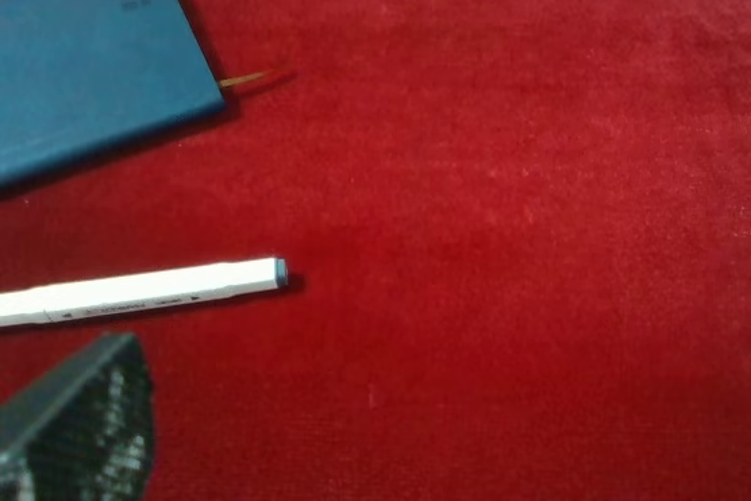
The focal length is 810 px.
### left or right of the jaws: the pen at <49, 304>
Left

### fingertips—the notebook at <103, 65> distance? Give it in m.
0.448 meters

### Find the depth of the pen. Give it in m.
0.400 meters

